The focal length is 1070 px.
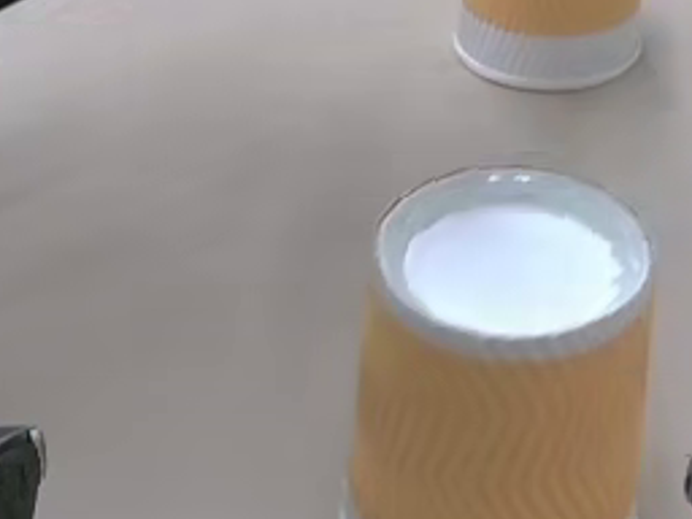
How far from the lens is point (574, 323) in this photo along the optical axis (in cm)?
19.4

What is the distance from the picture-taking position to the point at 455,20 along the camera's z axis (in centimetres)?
47.1

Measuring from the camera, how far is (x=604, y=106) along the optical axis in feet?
1.354

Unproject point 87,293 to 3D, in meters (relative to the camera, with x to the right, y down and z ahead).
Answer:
(-0.081, 0.011, 0.333)

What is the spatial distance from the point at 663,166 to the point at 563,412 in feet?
0.679

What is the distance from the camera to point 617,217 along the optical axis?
220mm

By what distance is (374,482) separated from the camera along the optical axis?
0.756 feet

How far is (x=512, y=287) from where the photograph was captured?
0.210 meters

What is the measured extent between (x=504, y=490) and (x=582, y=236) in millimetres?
54

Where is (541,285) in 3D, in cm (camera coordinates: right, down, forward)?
(3.8, 0.5, 21.1)

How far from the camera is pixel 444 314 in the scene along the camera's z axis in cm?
20.4

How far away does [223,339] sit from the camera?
31.7 centimetres

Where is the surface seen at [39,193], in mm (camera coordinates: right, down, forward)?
(-107, -23, 375)

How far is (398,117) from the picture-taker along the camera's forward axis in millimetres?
414
